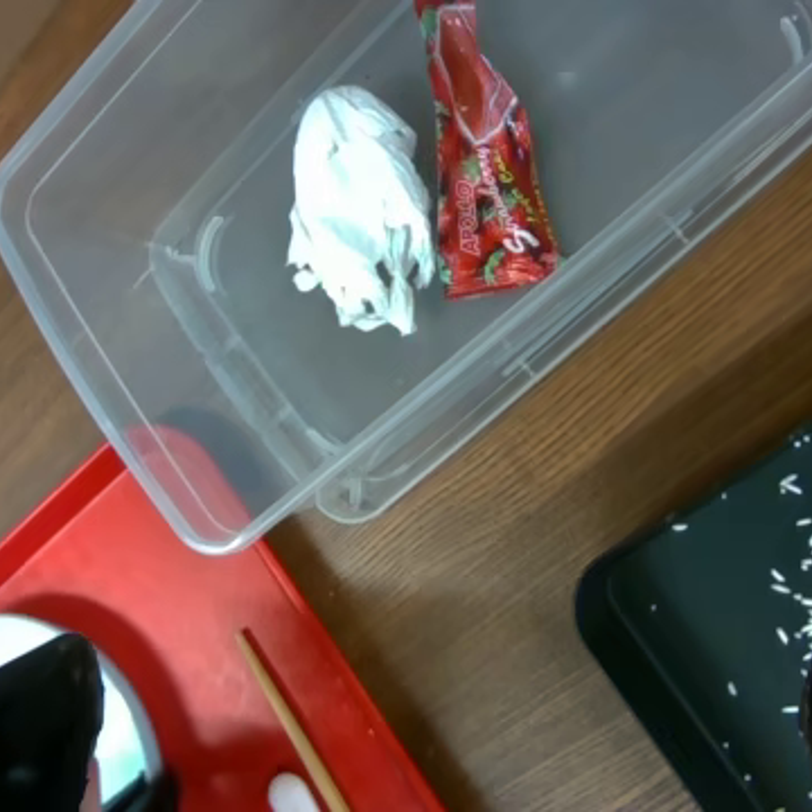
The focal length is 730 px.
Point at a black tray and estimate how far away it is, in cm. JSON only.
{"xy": [680, 607], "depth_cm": 30.6}
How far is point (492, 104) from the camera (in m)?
0.314
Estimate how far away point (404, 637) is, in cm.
34.4
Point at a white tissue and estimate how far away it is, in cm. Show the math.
Position in the image: (359, 206)
Endpoints: (362, 89), (362, 328)
Span in the image = 328 − 89 = 239 px
Physical span ≈ 10.3 cm
Distance = focal length × physical span / span in the image = 730 × 10.3 / 239 = 31.5 cm
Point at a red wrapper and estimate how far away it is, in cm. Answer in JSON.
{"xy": [495, 228], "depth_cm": 30.1}
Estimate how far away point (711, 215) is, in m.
0.303
